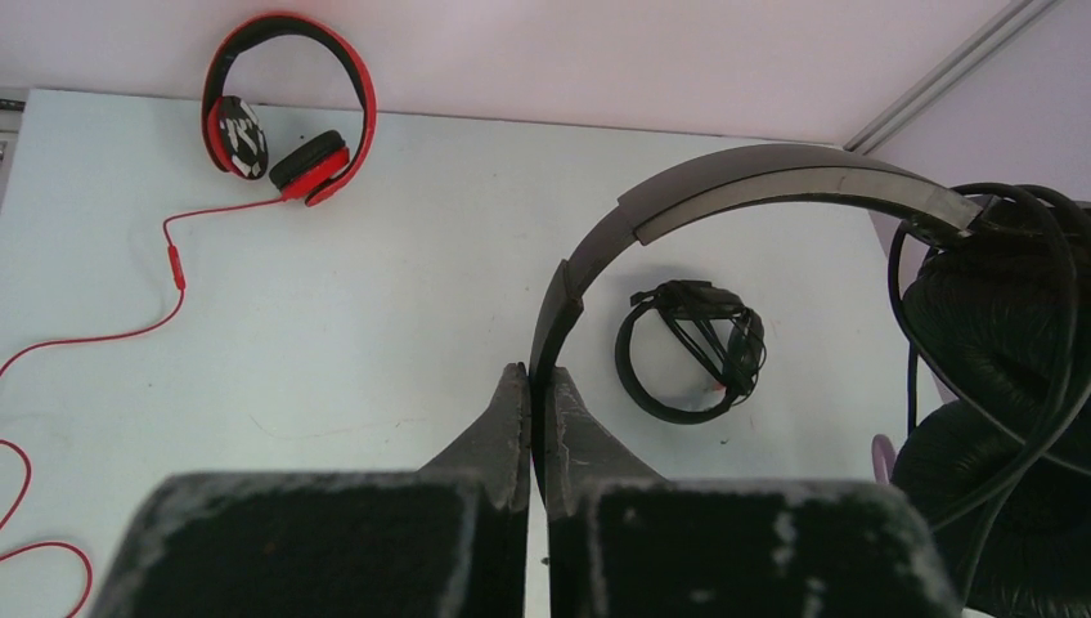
To crop this photo so the black headset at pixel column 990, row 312 stays in but the ear cup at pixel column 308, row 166 is cut off, which side should I trim from, right or left?
left
If the black headset and the ear cup traded places, would the ear cup end up to the left or right of the black headset?
right
Under the rule 'ignore the ear cup unless it is the nearer of it and the black headset to the lens', is the ear cup ignored?
yes
